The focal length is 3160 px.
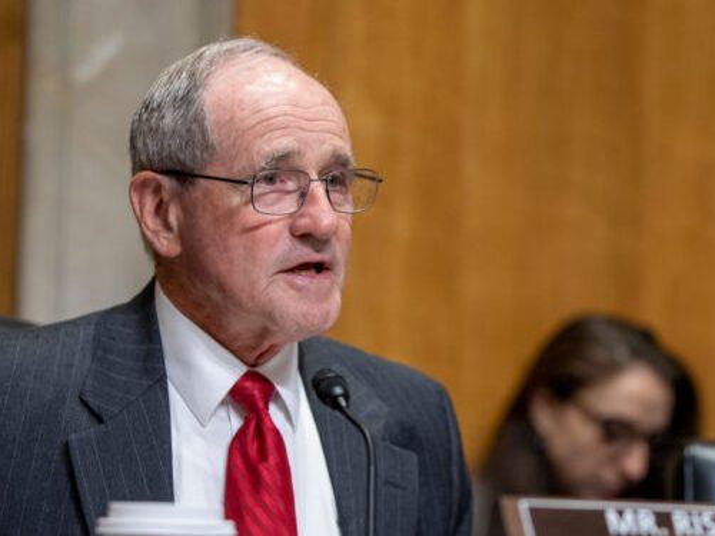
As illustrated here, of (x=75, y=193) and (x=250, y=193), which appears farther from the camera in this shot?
(x=75, y=193)

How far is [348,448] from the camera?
5.07 metres

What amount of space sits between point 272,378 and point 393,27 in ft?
12.0

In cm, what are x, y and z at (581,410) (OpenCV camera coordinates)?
(57, 37, 807)

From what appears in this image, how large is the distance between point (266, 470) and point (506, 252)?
4.48m

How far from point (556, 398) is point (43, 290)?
60.3 inches

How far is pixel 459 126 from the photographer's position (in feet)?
28.9

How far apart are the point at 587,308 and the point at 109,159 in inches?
92.2

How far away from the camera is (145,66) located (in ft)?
24.7

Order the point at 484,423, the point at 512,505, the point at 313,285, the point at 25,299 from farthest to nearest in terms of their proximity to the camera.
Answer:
1. the point at 484,423
2. the point at 25,299
3. the point at 313,285
4. the point at 512,505

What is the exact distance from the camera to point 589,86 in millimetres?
9408

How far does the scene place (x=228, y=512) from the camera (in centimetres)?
452

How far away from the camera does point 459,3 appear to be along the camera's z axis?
8834 mm

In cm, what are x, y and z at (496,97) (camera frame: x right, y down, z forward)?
(40, -48, 900)

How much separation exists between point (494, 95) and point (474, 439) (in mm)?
983

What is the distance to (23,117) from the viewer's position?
7.33 metres

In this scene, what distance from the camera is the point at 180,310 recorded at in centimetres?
506

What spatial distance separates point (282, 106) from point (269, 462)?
0.59m

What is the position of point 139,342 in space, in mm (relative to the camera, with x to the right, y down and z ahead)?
(-342, 117, 4960)

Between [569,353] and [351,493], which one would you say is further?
[569,353]

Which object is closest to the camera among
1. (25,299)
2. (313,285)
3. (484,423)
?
(313,285)

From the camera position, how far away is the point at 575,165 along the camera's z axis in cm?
931

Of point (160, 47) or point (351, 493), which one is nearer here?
point (351, 493)
